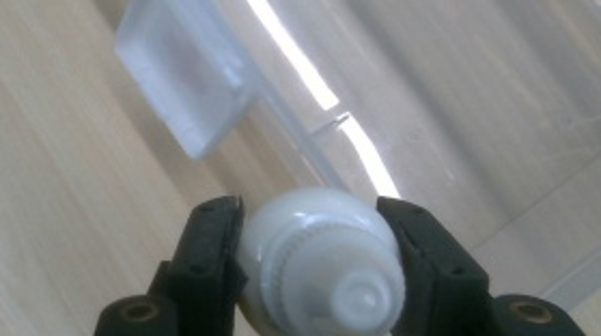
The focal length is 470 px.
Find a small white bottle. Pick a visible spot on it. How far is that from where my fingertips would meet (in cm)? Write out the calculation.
Where the fingertips would meet: at (299, 229), depth ≈ 11.2 cm
Small white bottle: at (322, 270), depth ≈ 7.3 cm
Ahead = object depth - fingertip depth = 7.3 - 11.2 = -3.9 cm
Right of the fingertips ≈ 0.0 cm
Down from the fingertips ≈ 0.4 cm
Straight-line distance = √(ahead² + right² + down²) = √((-3.9)² + 0.0² + 0.4²) = 3.9 cm
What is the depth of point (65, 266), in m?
0.256
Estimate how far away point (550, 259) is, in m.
0.262
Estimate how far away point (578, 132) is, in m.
0.269
